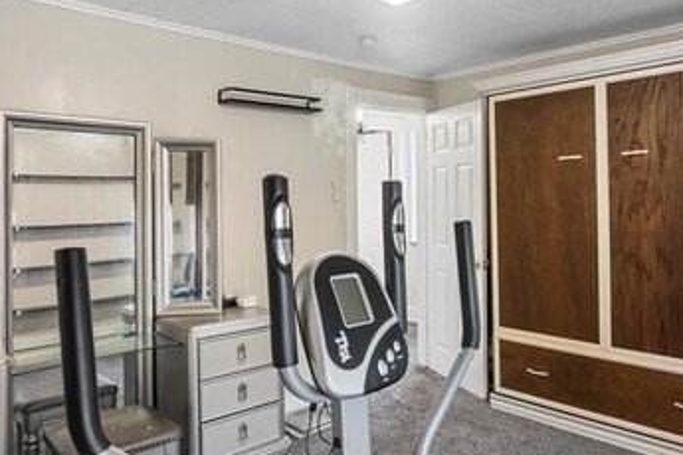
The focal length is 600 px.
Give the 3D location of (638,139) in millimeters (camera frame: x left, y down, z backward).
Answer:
(-1585, -471, -3035)

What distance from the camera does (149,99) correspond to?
3340mm

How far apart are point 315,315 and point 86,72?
2381mm

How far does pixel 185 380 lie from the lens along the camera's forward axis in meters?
2.97

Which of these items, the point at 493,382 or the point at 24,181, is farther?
the point at 493,382

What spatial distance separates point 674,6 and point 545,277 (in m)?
1.67

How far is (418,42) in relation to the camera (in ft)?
12.1

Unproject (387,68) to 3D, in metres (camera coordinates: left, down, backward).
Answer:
(-0.35, -1.20, -4.39)

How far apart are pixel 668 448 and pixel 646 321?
648 millimetres

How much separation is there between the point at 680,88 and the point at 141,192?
2796mm

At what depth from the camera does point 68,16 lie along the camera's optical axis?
3043mm

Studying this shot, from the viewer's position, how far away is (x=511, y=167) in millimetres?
3696

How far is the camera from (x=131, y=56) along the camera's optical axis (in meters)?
3.26

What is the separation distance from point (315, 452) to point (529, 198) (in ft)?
6.33

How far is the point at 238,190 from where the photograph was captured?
3710 millimetres

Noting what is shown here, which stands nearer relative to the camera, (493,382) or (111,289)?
(111,289)

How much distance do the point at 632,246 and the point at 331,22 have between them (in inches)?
81.0

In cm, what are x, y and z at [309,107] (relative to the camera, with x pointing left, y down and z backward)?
(20, -80, -394)

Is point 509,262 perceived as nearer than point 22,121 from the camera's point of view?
No

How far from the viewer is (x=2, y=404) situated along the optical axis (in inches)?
94.3

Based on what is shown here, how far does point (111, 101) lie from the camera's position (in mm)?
3208
